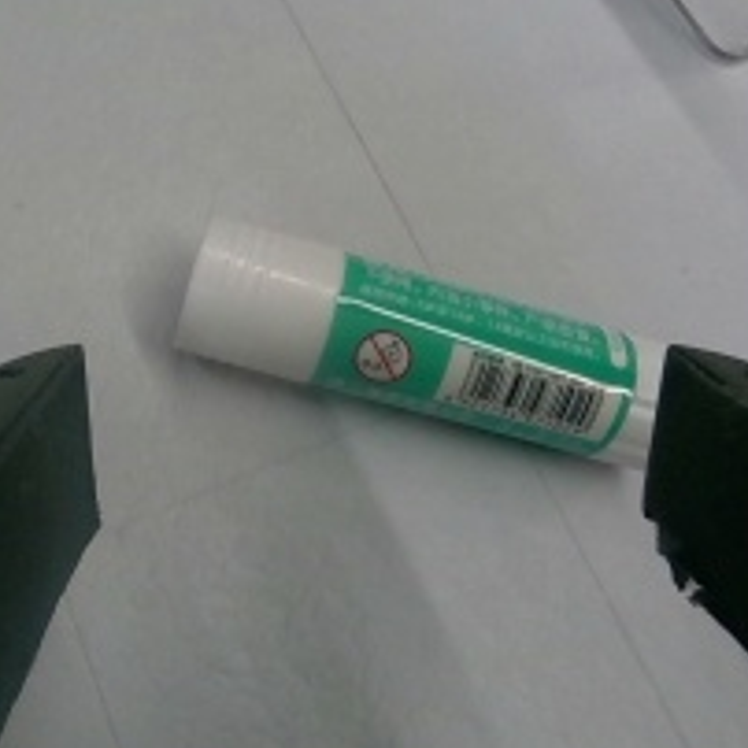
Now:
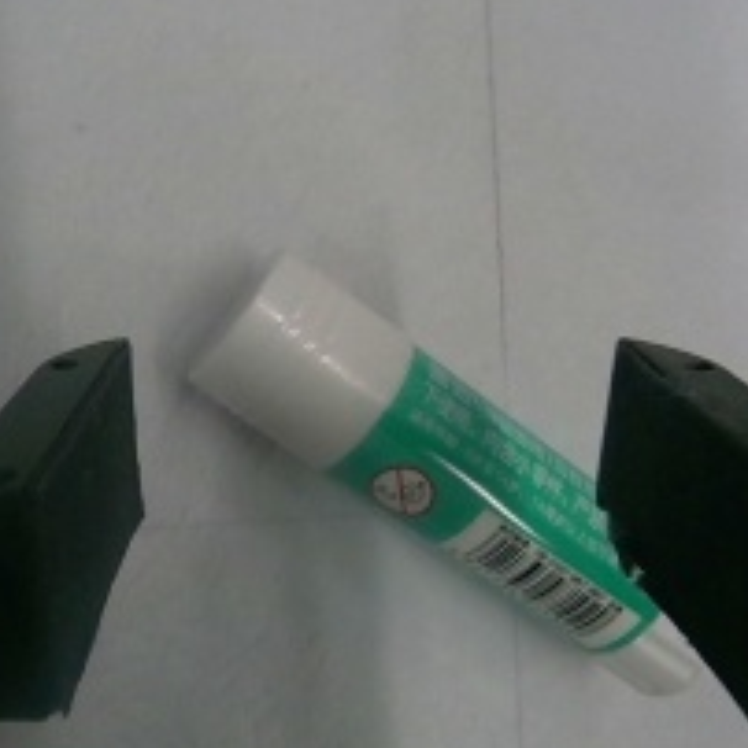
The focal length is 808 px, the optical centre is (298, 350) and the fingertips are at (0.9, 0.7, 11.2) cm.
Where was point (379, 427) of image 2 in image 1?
[340, 308]
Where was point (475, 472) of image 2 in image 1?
[433, 317]
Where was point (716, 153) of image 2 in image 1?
[521, 70]
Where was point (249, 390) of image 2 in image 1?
[227, 330]
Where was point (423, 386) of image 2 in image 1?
[362, 268]
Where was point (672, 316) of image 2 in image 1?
[553, 199]
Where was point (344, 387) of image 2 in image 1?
[298, 289]
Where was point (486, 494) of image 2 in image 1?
[450, 332]
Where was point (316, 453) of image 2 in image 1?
[301, 364]
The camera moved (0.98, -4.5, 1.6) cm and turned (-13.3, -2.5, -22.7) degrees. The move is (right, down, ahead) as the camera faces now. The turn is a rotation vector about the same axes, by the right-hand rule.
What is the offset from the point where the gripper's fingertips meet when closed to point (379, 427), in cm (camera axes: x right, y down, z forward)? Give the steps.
Match in image 1: (340, 308)
Lens distortion: small
With the camera's turn undone = (340, 308) rotated by (13.3, 2.5, 22.7) degrees = (428, 146)
Shift in y = 146 - 427 = -281 px
Pixels from centre = 146 - 350 = -204 px
Depth = (focal length * move down - pixels from centre * move ahead) / shift = (808 * (-4.5) - (-204) * 1.6) / (-281) = (-3636 - (-326.4)) / (-281) = -3309.6 / (-281) = 11.8 cm
Right of the camera = (x - centre x) * depth / focal length = (379 - 298) * 11.8 / 808 = 1.2 cm
Down from the camera = (y - centre y) * depth / focal length = (427 - 350) * 11.8 / 808 = 1.1 cm
Offset = (right, down, depth) - fingertips = (1.2, 1.1, 11.8) - (0.9, 0.7, 11.2) = (0.3, 0.4, 0.6) cm
Would closing now pinch that exact spot? yes
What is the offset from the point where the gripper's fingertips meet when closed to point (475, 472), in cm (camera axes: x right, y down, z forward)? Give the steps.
Match in image 1: (433, 317)
Lens distortion: small
With the camera's turn undone = (433, 317) rotated by (13.3, 2.5, 22.7) degrees = (513, 193)
Shift in y = 193 - 472 = -279 px
Pixels from centre = 193 - 350 = -157 px
Depth = (focal length * move down - pixels from centre * move ahead) / shift = (808 * (-4.5) - (-157) * 1.6) / (-279) = (-3636 - (-251.2)) / (-279) = -3384.8 / (-279) = 12.1 cm
Right of the camera = (x - centre x) * depth / focal length = (475 - 298) * 12.1 / 808 = 2.7 cm
Down from the camera = (y - centre y) * depth / focal length = (472 - 350) * 12.1 / 808 = 1.8 cm
Offset = (right, down, depth) - fingertips = (2.7, 1.8, 12.1) - (0.9, 0.7, 11.2) = (1.8, 1.1, 0.9) cm
Would closing now pinch that exact spot? maybe
